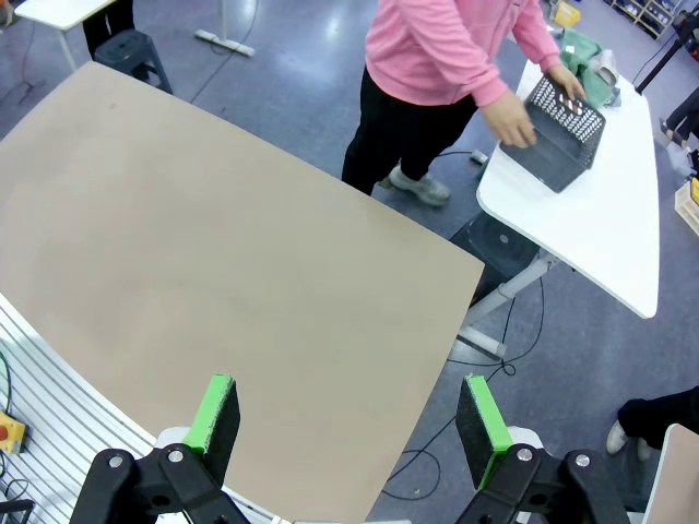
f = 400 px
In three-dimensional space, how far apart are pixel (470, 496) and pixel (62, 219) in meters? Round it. Just about 1.7 m.
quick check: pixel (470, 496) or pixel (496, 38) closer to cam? Looks like pixel (496, 38).
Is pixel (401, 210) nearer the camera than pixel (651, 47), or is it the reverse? Pixel (401, 210) is the nearer one.
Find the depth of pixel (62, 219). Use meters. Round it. It's roughly 0.7 m from the lens.
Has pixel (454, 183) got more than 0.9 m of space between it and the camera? yes
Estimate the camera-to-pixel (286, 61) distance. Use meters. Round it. Maybe 2.2 m.
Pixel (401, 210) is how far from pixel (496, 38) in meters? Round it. The distance is about 1.1 m.
